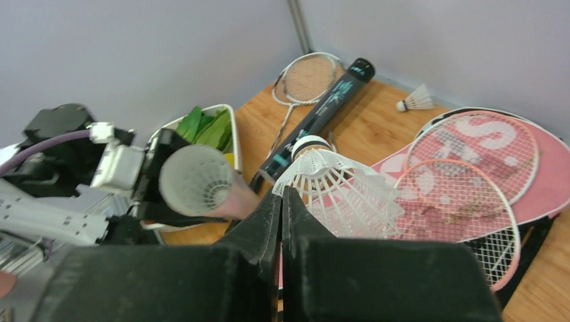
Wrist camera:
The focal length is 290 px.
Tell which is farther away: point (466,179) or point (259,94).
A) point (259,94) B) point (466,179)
A) point (259,94)
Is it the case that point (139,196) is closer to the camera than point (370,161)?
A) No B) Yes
B) Yes
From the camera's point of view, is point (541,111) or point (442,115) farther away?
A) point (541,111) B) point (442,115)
B) point (442,115)
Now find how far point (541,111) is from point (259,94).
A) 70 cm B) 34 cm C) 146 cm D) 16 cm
A) 70 cm
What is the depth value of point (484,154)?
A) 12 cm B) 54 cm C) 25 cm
B) 54 cm
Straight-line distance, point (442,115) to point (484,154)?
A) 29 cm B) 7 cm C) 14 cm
C) 14 cm
